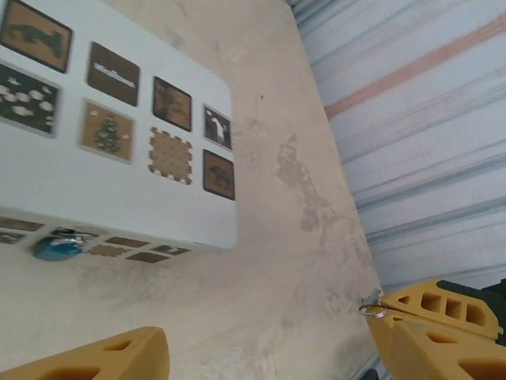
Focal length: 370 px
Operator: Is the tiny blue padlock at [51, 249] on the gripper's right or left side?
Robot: Left
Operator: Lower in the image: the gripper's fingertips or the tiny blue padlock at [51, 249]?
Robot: The gripper's fingertips
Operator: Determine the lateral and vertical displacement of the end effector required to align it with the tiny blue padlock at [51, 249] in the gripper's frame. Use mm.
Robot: 152 millimeters to the left, then 64 millimeters down
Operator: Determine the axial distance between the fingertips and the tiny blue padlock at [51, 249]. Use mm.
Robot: 139 millimeters
